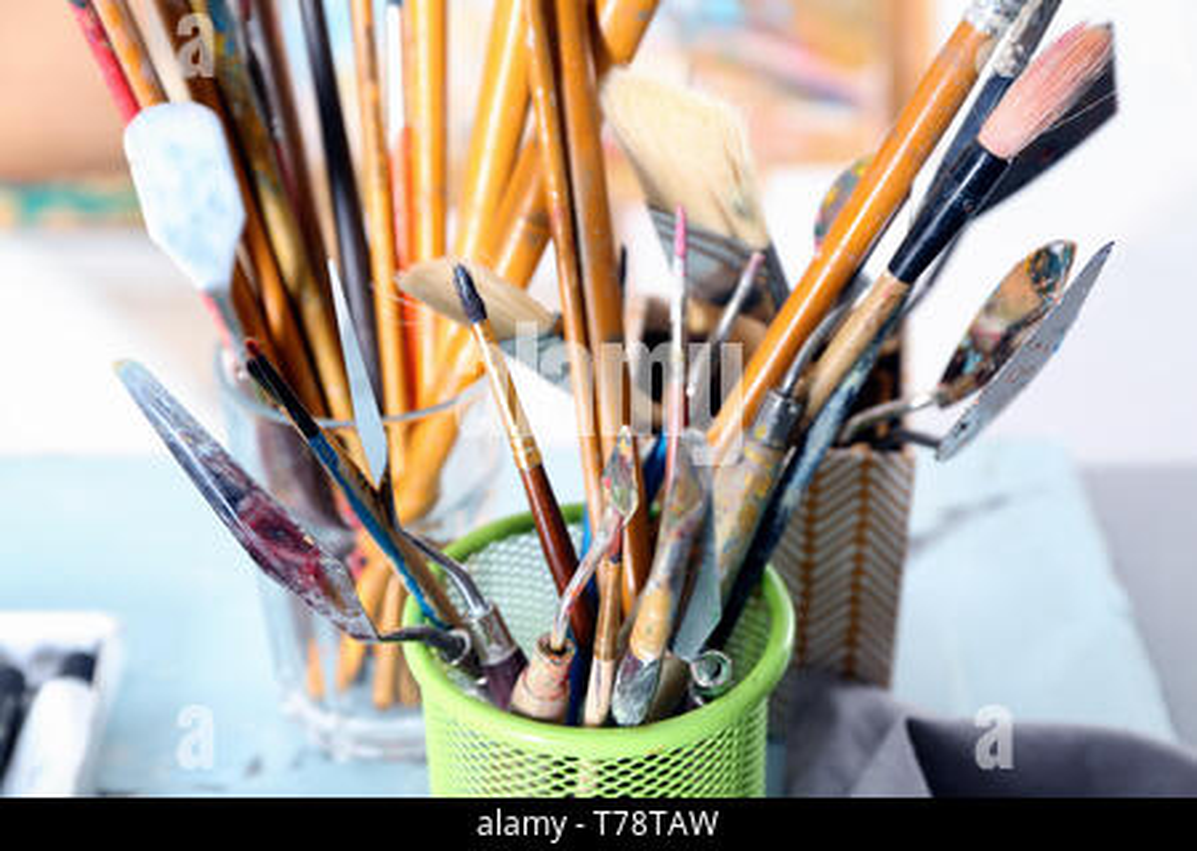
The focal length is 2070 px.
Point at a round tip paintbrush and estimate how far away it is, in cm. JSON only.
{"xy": [919, 256], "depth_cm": 51.2}
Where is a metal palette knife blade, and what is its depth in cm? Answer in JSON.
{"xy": [251, 511], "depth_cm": 49.2}
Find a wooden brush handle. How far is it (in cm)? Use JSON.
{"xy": [857, 224], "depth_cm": 51.8}
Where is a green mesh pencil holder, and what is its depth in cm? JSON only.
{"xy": [594, 753], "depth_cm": 51.4}
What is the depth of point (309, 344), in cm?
60.4
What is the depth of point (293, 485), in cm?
61.9
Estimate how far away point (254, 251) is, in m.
0.59
